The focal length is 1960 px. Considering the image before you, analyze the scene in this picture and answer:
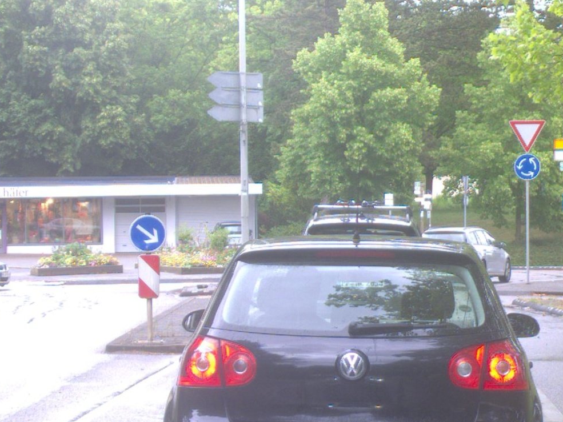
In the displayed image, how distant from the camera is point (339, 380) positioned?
8207mm

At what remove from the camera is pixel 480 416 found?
8.24m

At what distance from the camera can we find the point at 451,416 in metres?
8.18

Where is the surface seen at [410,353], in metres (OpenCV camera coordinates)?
(0.54, 0.60, 8.27)

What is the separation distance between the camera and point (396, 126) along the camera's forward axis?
79.0m

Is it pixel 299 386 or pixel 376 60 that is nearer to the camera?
pixel 299 386

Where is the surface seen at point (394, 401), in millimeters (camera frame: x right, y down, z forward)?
(475, 795, 8217)

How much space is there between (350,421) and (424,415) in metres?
0.34

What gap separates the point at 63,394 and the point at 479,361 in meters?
9.64

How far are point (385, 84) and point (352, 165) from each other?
3636 millimetres

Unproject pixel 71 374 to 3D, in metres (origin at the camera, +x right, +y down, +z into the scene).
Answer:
(-2.08, 1.62, 19.51)

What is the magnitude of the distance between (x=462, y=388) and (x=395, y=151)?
7081 centimetres

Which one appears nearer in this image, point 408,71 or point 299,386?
point 299,386

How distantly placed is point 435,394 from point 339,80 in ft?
229

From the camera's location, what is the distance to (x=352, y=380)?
815 cm

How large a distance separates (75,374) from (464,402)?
1145cm

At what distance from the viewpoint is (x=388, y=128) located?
3131 inches

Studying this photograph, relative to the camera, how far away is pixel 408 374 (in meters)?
8.24

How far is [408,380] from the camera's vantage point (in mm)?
8171

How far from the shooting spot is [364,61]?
79.2 meters
